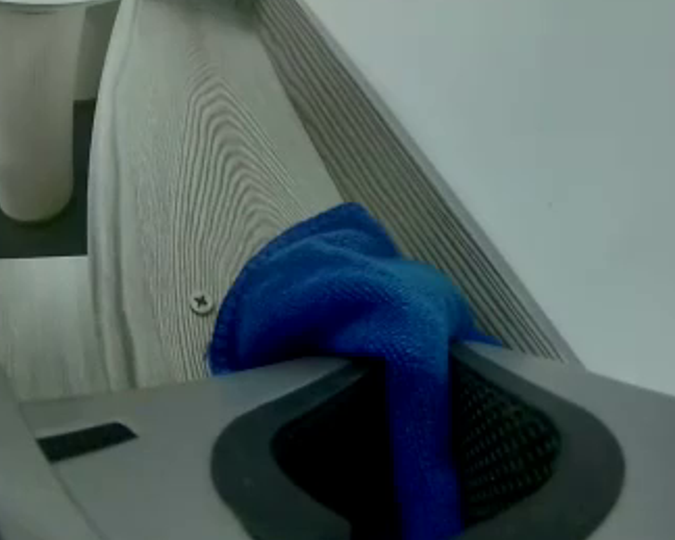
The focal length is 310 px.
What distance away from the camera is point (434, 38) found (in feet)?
0.419

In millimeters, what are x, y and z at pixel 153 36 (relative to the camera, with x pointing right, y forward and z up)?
(-132, 168, 140)

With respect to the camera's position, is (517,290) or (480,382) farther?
(517,290)

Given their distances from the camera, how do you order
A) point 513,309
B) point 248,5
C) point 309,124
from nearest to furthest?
point 513,309, point 309,124, point 248,5

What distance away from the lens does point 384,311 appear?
101 mm

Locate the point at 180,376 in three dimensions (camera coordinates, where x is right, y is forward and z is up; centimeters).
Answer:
(-4.9, 9.9, -3.3)

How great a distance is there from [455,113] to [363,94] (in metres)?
0.050

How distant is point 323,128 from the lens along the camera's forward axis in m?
0.170

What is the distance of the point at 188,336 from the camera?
0.393 ft

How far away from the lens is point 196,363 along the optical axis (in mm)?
113

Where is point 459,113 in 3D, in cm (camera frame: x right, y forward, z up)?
(5.3, 12.3, 7.1)

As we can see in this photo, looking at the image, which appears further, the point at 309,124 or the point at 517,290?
the point at 309,124

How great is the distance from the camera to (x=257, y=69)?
0.646ft

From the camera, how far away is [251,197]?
0.467ft

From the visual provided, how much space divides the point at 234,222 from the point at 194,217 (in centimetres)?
1.6

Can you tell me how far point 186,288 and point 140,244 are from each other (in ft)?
0.075

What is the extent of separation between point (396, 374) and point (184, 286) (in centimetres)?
7.5

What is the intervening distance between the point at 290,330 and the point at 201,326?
43 millimetres

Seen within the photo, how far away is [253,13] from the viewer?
0.778 ft

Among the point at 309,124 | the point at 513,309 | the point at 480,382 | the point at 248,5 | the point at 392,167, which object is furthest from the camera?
the point at 248,5

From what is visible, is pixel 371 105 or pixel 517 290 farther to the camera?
pixel 371 105

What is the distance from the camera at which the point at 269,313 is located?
114 mm

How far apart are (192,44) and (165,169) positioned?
12.1 centimetres
